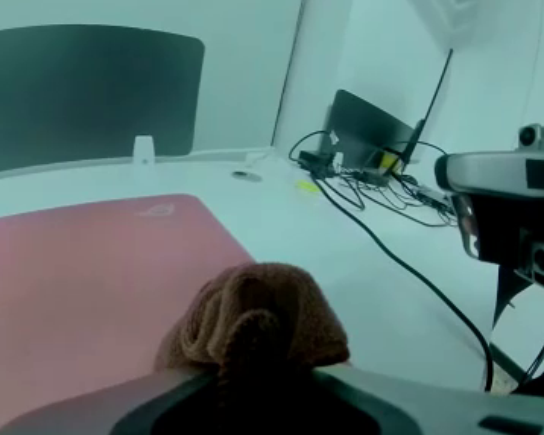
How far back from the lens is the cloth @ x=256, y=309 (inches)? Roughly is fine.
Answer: approximately 3in
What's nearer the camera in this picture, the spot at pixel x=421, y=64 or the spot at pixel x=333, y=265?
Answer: the spot at pixel x=333, y=265
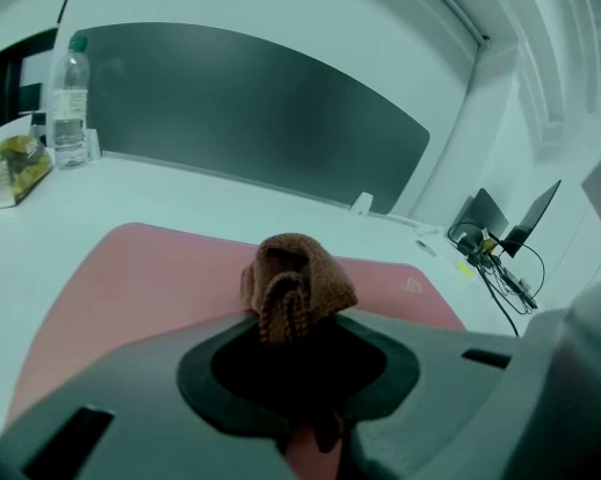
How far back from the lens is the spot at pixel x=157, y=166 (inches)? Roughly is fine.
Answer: approximately 10in
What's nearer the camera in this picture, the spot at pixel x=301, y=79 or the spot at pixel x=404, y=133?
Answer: the spot at pixel x=301, y=79
